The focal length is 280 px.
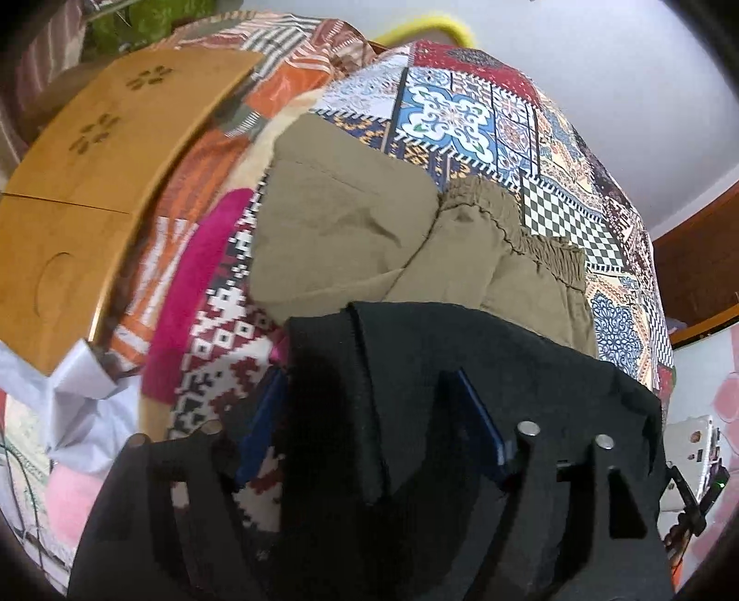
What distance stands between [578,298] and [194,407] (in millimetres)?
311

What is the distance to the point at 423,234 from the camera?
170mm

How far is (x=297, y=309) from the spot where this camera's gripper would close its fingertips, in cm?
4.5

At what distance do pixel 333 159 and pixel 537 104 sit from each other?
0.439 meters

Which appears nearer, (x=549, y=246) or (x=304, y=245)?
(x=304, y=245)

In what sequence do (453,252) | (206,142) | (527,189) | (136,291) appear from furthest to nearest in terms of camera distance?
(527,189) → (206,142) → (136,291) → (453,252)

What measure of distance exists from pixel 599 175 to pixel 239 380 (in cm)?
66.3

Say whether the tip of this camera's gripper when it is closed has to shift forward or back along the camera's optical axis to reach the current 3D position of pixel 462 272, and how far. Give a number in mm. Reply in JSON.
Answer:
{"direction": "forward", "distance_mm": 32}

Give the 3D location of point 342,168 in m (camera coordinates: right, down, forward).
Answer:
(-0.019, -0.086, 0.173)

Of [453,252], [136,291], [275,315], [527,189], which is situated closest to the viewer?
[275,315]

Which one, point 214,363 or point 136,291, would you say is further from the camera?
point 136,291

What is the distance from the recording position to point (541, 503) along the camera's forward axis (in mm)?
44

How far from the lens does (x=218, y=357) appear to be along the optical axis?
0.454 ft

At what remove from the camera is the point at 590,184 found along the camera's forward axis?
362 millimetres

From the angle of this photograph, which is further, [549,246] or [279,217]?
[549,246]

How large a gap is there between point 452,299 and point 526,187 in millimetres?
266

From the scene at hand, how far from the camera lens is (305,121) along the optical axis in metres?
0.185

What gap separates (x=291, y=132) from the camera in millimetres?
177

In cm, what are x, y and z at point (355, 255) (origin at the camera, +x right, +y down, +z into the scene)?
(-0.8, -2.3, 15.1)

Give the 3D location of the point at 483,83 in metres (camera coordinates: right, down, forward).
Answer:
(0.177, -0.338, 0.325)

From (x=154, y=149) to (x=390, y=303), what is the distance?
0.293 meters

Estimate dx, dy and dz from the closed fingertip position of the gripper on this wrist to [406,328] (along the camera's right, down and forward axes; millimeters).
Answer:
(18, -20, 10)

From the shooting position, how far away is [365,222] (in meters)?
0.162

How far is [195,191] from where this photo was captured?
0.251 metres

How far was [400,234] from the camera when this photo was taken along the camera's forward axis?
16.5 cm

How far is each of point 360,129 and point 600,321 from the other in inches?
13.97

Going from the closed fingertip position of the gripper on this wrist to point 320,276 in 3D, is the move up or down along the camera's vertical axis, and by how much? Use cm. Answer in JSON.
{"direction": "up", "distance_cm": 4.6}
